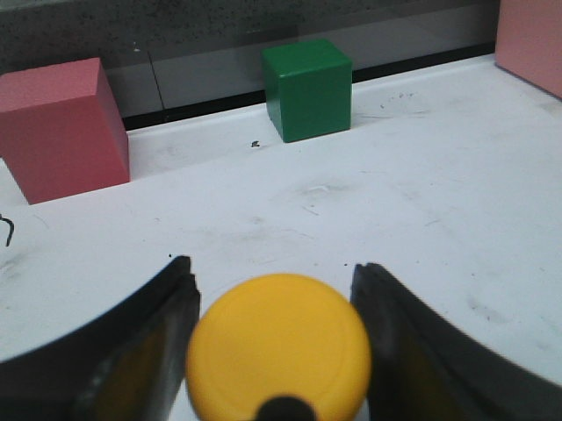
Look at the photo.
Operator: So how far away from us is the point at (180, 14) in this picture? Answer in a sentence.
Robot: Its depth is about 0.288 m.
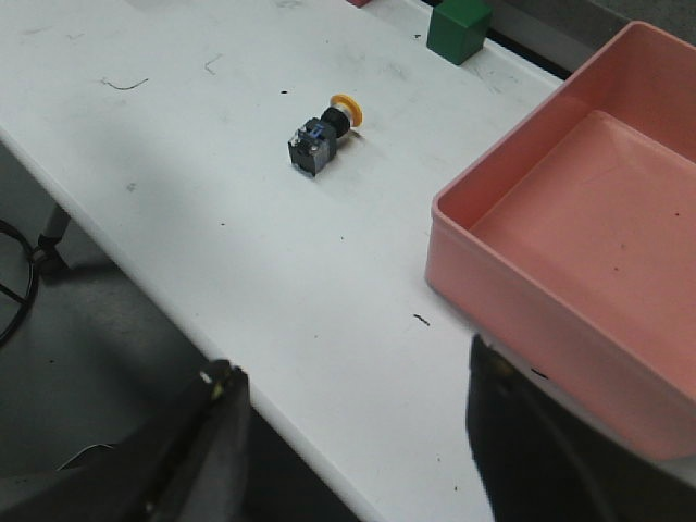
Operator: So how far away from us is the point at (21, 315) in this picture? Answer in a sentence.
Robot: Its depth is about 1.175 m.
